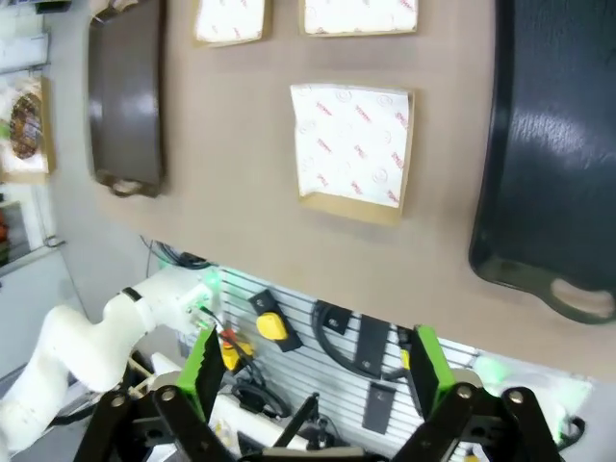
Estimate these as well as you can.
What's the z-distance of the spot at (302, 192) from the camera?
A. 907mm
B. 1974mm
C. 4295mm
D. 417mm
D. 417mm
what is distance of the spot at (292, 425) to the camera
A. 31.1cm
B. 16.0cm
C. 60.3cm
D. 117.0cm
C. 60.3cm
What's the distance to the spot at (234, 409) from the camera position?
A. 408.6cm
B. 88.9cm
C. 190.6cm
B. 88.9cm
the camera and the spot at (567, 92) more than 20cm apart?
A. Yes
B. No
A. Yes
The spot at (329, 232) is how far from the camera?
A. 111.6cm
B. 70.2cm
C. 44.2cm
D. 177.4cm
C. 44.2cm
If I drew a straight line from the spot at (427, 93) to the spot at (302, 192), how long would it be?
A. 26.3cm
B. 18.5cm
B. 18.5cm
